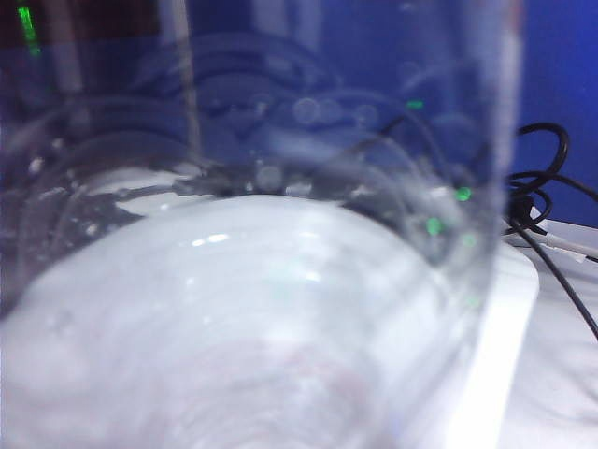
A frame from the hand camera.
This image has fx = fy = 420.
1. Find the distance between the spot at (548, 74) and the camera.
39.4 cm.
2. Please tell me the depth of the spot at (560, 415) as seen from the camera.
21.5 cm.
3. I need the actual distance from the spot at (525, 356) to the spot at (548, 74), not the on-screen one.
27.9 cm.
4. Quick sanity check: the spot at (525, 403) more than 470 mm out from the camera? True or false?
False.
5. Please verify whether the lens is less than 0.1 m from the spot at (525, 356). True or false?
False.
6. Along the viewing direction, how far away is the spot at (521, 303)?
25.4 cm.
